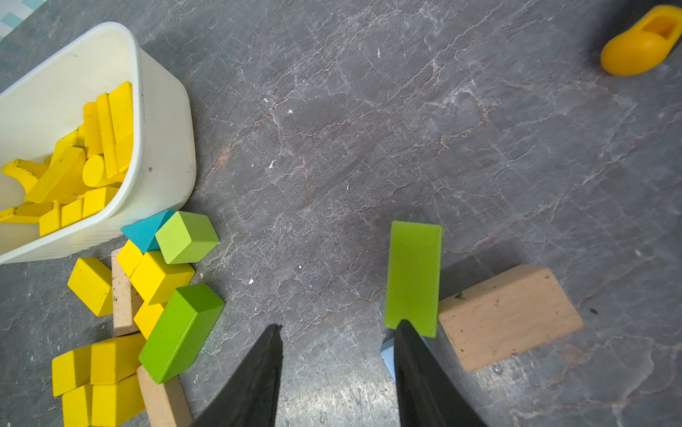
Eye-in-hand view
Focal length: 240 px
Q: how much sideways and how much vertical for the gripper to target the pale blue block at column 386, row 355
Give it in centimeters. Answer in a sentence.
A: Move the gripper 3.1cm right and 5.7cm down.
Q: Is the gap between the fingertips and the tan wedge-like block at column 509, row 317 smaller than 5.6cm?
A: Nope.
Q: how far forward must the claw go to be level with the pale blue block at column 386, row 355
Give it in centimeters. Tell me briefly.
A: The pale blue block at column 386, row 355: 3.3cm.
